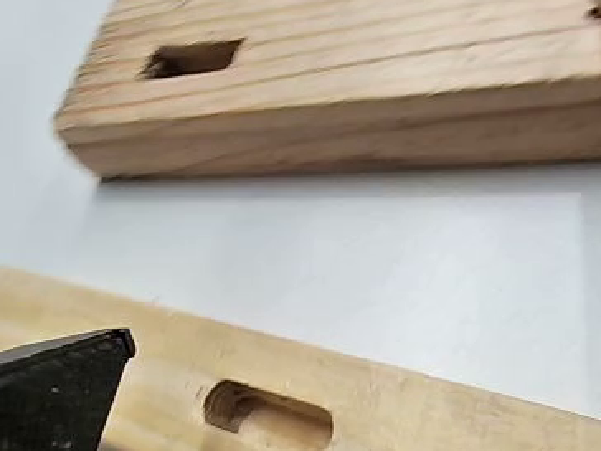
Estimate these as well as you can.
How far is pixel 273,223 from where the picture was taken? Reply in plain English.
The distance from the camera to pixel 273,223 is 15.7 cm.
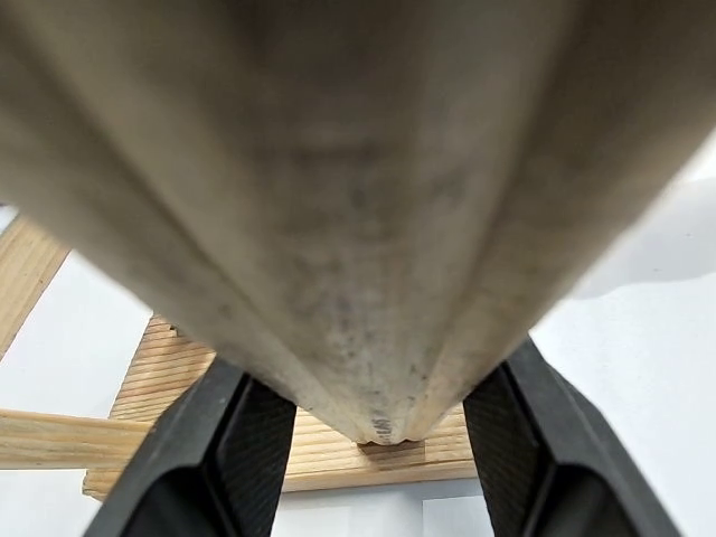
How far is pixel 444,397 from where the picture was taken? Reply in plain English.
The distance from the camera to pixel 444,397 is 7.8 cm.
